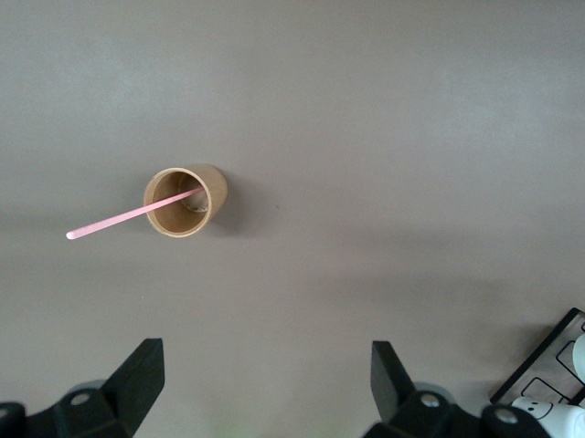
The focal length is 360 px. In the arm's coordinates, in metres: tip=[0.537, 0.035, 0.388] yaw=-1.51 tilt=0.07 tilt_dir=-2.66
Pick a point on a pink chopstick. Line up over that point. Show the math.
Pink chopstick: at (86, 230)
Where the gripper would land: (277, 213)
Error right in the image ≈ -0.173 m
Error up in the image ≈ 0.024 m, after correcting for the viewing angle (in raw pixels, the point is below the landing spot)
Image right, in the arm's axes = (cos(yaw), sin(yaw)) = (cos(-1.51), sin(-1.51)) = (0.061, -0.998)
Image up, in the arm's axes = (-sin(yaw), cos(yaw)) = (0.998, 0.061)
Move = error right × image right + error up × image up = -0.173 × (0.061, -0.998) + 0.024 × (0.998, 0.061) = (0.013, 0.174) m
Target = tip + move = (0.537, 0.035) + (0.013, 0.174) = (0.550, 0.209) m
Length of the move = √(0.013² + 0.174²) = 0.174 m
Already lined up (within 0.02 m)? 0.174 ≥ 0.02, so no
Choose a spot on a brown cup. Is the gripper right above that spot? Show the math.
Brown cup: at (181, 218)
Where the gripper would land: (277, 213)
Error right in the image ≈ -0.129 m
Error up in the image ≈ 0.007 m
Image right, in the arm's axes = (cos(yaw), sin(yaw)) = (cos(-1.51), sin(-1.51)) = (0.061, -0.998)
Image up, in the arm's axes = (-sin(yaw), cos(yaw)) = (0.998, 0.061)
Move = error right × image right + error up × image up = -0.129 × (0.061, -0.998) + 0.007 × (0.998, 0.061) = (-0.001, 0.129) m
Target = tip + move = (0.537, 0.035) + (-0.001, 0.129) = (0.536, 0.164) m
Length of the move = √((-0.001)² + 0.129²) = 0.129 m
Lined up (within 0.02 m)? 0.129 ≥ 0.02, so no
